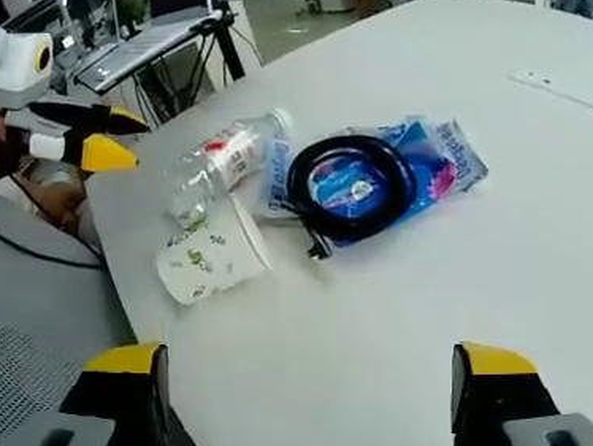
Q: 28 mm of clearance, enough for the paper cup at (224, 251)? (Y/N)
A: N
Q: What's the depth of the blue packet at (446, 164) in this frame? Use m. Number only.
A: 0.271
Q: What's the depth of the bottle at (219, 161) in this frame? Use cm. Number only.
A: 33.7
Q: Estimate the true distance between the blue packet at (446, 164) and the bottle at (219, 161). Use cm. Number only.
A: 22.0
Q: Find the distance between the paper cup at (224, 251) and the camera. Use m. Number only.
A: 0.235
